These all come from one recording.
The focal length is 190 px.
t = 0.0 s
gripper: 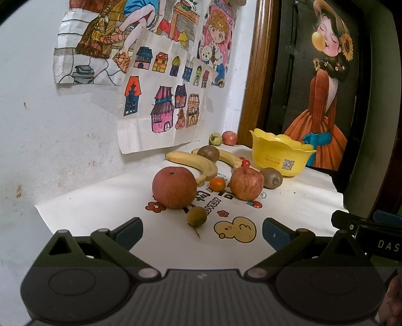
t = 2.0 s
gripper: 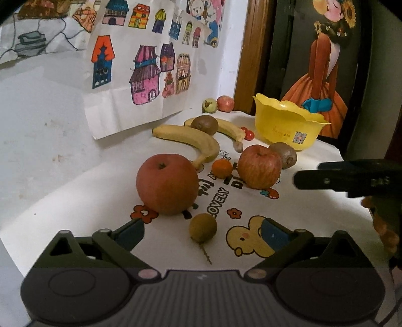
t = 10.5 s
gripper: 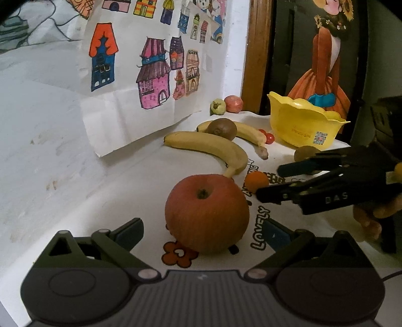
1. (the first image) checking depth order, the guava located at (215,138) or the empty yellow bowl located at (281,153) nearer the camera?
The empty yellow bowl.
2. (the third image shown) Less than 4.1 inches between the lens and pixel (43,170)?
Nope.
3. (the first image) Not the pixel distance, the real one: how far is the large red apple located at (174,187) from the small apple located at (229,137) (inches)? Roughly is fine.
21 inches.
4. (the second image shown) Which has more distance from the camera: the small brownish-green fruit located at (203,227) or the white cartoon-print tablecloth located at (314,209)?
The white cartoon-print tablecloth.
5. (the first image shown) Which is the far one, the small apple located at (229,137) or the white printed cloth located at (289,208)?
The small apple.
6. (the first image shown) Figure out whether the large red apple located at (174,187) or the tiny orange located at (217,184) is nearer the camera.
The large red apple.
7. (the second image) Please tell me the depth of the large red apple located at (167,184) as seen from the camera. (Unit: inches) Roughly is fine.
7 inches.
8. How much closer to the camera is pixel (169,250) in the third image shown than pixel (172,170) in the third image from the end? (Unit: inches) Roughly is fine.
5 inches.
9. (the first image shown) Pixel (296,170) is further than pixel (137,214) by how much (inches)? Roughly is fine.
9 inches.
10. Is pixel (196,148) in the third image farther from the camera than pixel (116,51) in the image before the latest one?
Yep.
